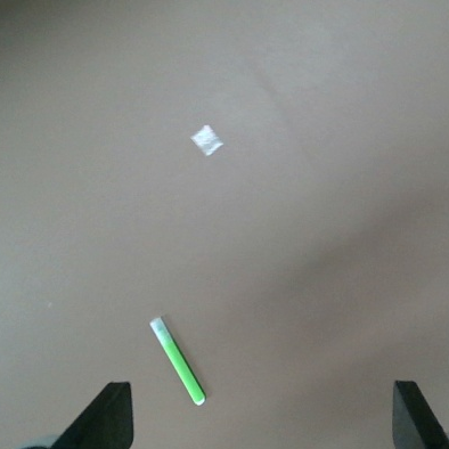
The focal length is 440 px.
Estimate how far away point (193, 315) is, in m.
0.577
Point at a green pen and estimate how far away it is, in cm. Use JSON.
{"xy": [157, 324], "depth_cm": 57.9}
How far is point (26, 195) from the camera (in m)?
0.553
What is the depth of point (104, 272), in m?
0.570
